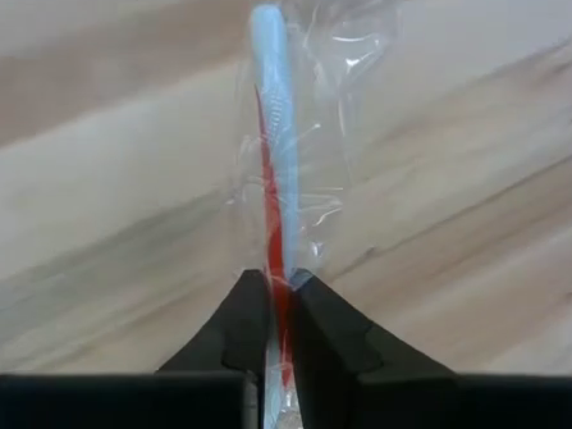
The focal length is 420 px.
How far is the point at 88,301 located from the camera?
0.151 metres

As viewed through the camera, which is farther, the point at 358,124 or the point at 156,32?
the point at 358,124

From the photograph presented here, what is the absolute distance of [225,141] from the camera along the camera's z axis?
0.536ft

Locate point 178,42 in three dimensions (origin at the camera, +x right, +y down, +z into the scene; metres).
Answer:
(-0.041, -0.066, 0.155)

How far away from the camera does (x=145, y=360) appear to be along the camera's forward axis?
0.160m

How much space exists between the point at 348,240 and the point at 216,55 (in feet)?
0.308

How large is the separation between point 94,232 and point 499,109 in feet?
0.618

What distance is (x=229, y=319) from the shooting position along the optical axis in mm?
74

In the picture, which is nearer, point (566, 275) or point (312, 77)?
point (312, 77)

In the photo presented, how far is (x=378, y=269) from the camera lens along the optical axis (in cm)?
19.0

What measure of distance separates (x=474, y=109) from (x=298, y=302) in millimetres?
156

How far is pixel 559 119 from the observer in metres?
0.216

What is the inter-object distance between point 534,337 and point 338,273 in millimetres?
115

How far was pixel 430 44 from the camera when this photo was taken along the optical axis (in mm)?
190

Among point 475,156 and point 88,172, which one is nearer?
point 88,172

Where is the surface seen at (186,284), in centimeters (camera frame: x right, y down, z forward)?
(-4.0, 2.8, 16.3)

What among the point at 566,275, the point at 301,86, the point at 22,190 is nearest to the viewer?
the point at 22,190

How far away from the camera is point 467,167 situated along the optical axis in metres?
0.201

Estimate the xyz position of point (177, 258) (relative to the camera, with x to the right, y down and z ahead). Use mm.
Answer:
(-43, 17, 161)

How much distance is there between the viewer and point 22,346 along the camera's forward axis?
14.5cm

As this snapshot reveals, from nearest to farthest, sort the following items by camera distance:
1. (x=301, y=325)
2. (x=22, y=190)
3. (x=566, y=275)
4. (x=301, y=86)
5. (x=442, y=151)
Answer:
(x=301, y=325) → (x=22, y=190) → (x=301, y=86) → (x=442, y=151) → (x=566, y=275)

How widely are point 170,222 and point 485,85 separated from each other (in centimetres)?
15.6

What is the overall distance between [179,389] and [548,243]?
23.2cm
